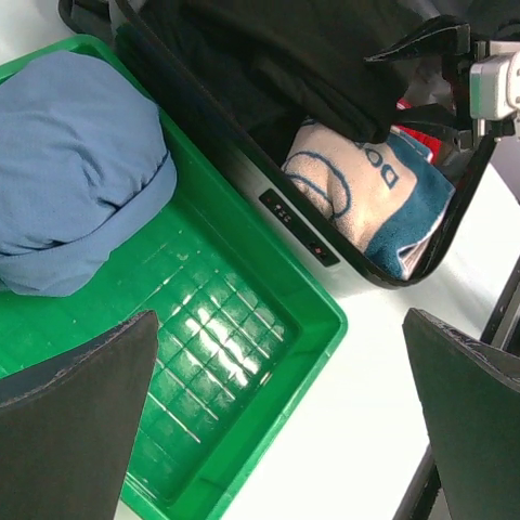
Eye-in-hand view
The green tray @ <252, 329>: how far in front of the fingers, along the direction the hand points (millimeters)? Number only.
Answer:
143
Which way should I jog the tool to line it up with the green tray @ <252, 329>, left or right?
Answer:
left
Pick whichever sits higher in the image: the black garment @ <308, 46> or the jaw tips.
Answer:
the black garment @ <308, 46>
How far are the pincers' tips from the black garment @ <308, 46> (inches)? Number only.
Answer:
14.0
